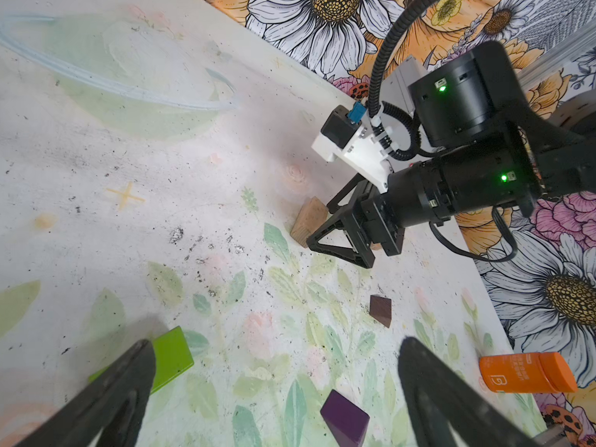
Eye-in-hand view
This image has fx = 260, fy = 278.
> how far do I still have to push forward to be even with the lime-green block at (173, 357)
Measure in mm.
65mm
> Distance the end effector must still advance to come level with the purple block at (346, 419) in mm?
81mm
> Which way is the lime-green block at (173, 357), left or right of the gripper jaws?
left
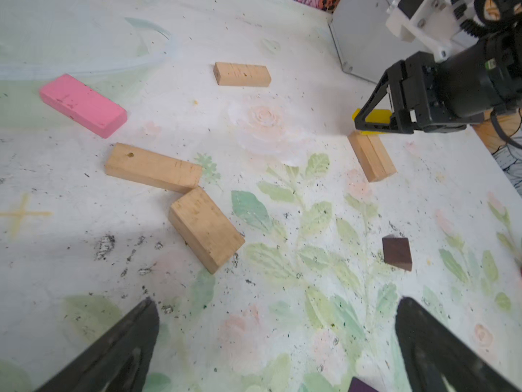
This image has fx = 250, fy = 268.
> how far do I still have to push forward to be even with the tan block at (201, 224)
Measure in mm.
97mm
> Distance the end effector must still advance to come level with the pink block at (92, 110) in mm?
160mm
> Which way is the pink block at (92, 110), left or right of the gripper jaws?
left
